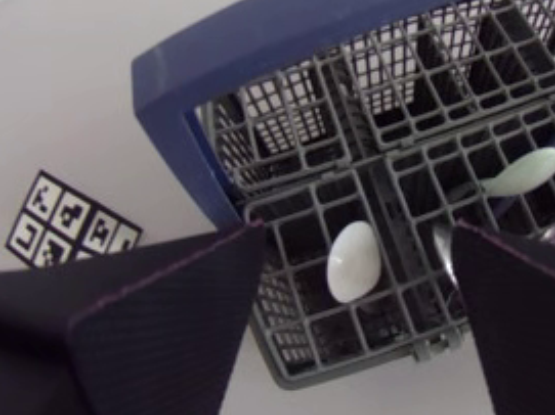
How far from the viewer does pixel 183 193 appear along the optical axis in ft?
1.066

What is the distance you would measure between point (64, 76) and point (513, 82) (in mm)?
376

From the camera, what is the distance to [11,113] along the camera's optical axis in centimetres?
39.4

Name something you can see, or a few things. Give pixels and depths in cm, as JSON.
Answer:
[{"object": "white spoon", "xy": [355, 260], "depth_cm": 15.1}]

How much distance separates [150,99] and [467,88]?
13.2cm

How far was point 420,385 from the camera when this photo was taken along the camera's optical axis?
25.3cm

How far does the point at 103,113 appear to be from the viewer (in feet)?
1.195

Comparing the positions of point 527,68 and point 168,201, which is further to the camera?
point 168,201

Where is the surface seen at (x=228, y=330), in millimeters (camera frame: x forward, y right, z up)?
(97, -11, -26)

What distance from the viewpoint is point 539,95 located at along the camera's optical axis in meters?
0.164

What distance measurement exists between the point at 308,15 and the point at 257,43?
1.2 centimetres

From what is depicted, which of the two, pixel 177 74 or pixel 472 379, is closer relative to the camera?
pixel 177 74

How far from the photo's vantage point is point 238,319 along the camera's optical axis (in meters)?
0.102

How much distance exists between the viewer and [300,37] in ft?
0.295

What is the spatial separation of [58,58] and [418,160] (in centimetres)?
37.4

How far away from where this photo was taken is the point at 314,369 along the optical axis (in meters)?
0.158

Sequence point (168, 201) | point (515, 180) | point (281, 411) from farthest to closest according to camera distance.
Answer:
point (168, 201) → point (281, 411) → point (515, 180)

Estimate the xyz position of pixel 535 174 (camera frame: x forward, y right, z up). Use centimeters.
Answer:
(12.2, 7.6, 0.8)
